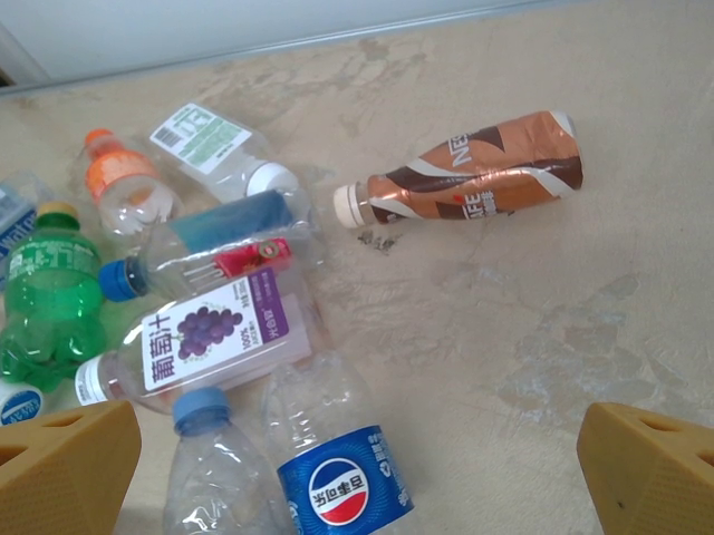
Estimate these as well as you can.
Distance of the grape-label bottle at (206, 336) from the lens, in millimetres? Number only.
271
Could a parallel gripper set to 80mm close around the brown coffee bottle at (469, 184)? True or false?
true
dist the grape-label bottle at (206, 336) to the brown coffee bottle at (469, 184), in millimetres? Number only.
190
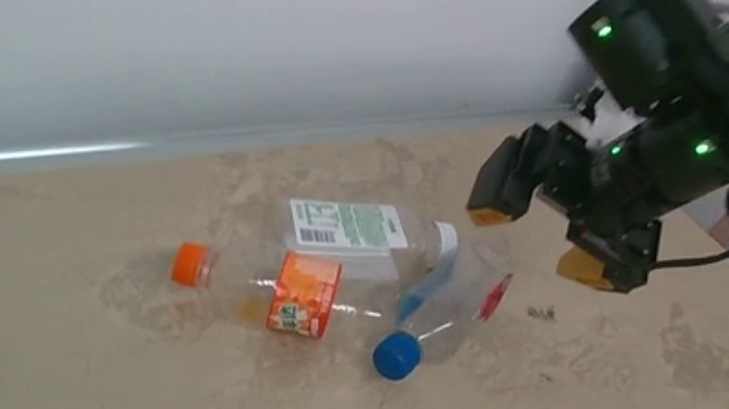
Distance of the orange-capped bottle from the lens, in millimetres? Number only.
494
Could a parallel gripper set to 30mm close around the orange-capped bottle? True or false?
false
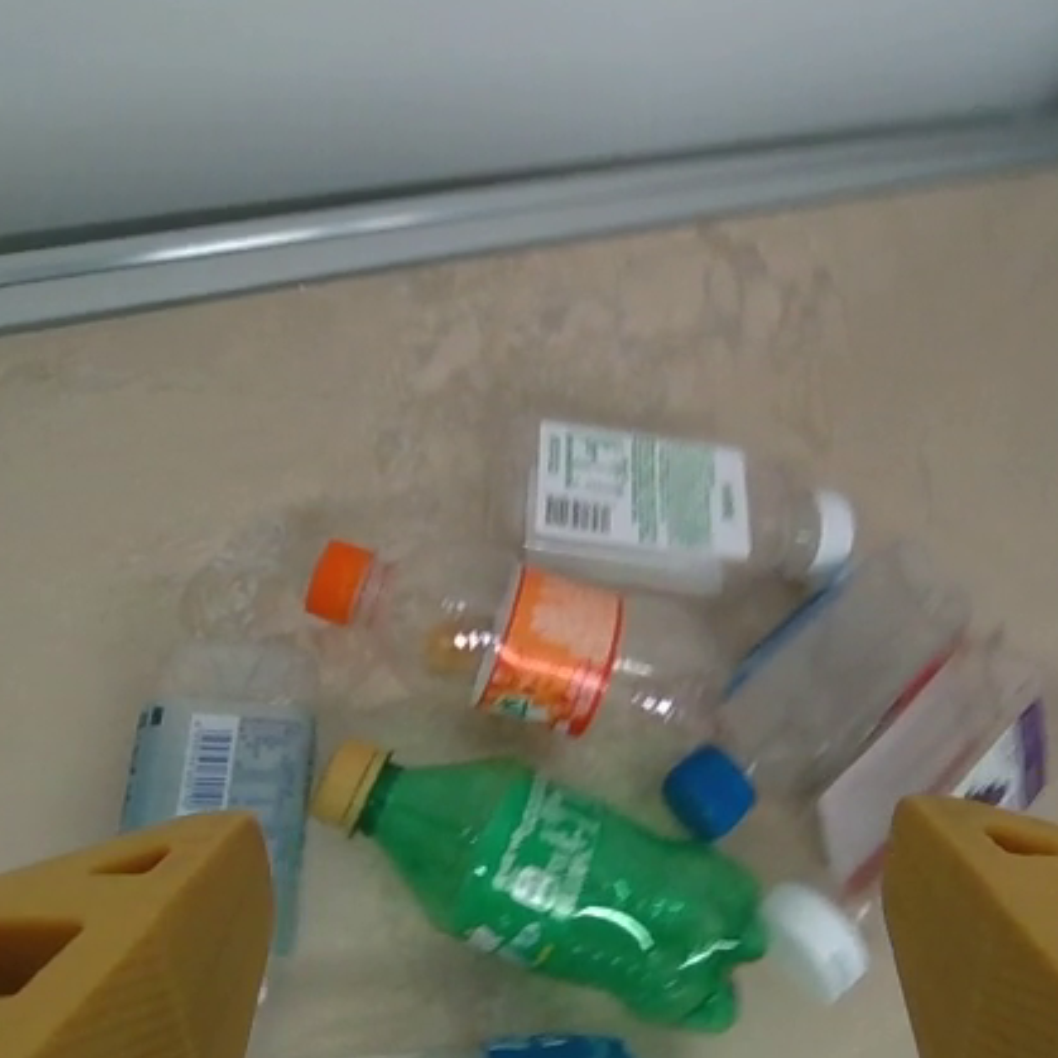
Distance of the white-and-green label at (647, 508) from the lens, in millimetres? Number only.
414
Could a parallel gripper set to 80mm close around the green bottle? True or false?
true
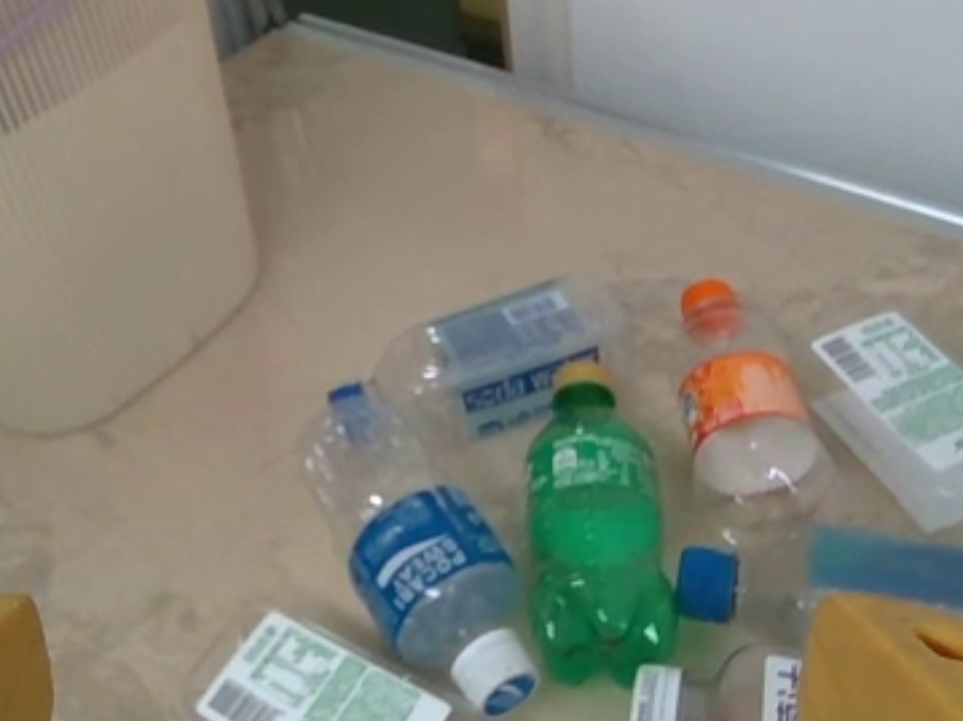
Distance of the blue-labelled bottle at (425, 566) from the lens, in millimetres? Number only.
440
